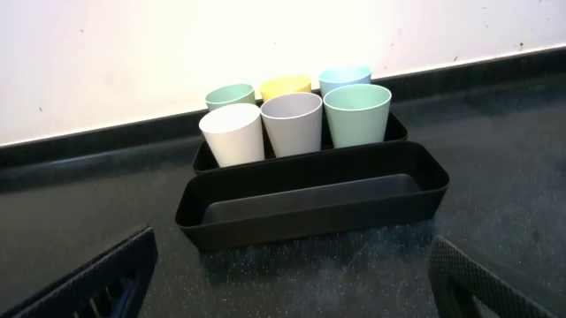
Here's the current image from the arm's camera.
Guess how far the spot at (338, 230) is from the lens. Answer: 10.9 inches.
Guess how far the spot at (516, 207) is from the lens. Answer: 10.6 inches.
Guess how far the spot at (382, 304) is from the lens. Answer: 8.5 inches.
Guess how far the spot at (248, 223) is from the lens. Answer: 10.5 inches.
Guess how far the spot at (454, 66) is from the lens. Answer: 17.9 inches.
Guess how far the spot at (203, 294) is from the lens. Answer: 9.9 inches.
